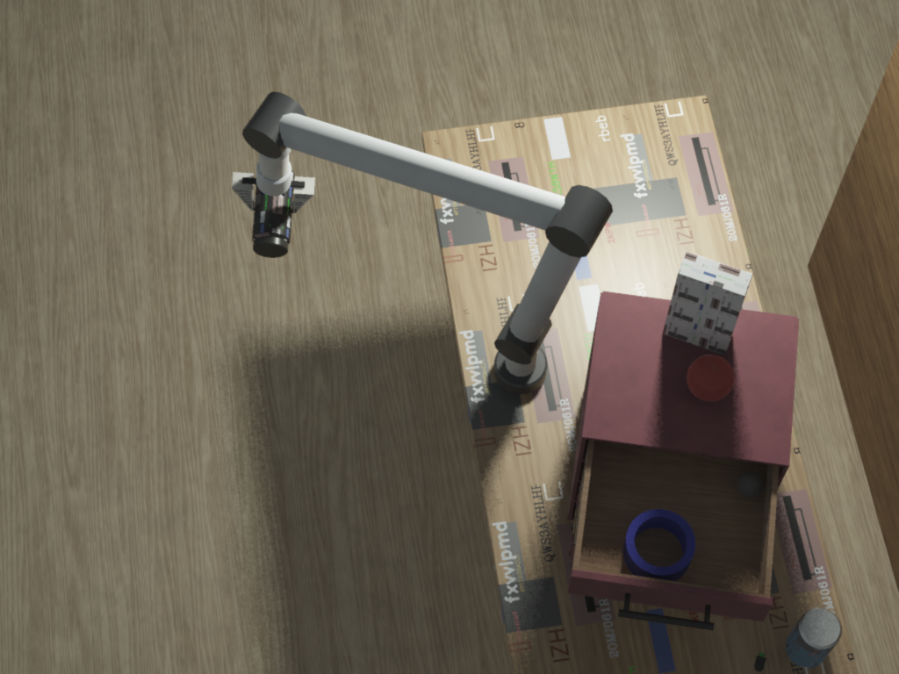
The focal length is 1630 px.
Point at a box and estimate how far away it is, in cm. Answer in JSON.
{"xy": [706, 303], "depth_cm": 232.8}
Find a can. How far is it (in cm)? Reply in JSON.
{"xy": [813, 637], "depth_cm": 249.5}
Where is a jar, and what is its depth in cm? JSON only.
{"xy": [272, 223], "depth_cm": 274.2}
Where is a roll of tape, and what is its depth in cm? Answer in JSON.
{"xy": [667, 524], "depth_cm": 239.1}
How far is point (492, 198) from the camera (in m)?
2.323
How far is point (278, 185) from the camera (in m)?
2.637
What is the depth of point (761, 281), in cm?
380.1
